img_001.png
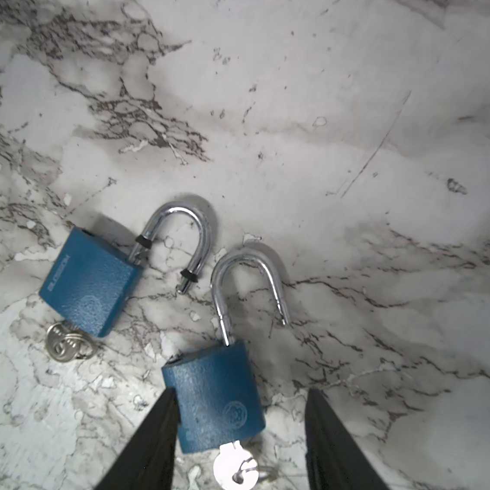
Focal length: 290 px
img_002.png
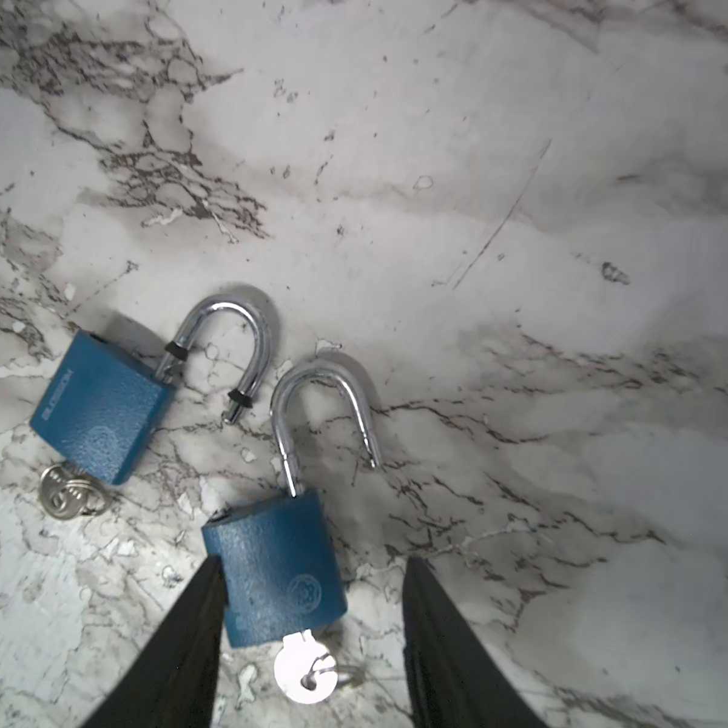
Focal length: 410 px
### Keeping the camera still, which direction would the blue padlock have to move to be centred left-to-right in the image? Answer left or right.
Right

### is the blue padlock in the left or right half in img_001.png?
Left

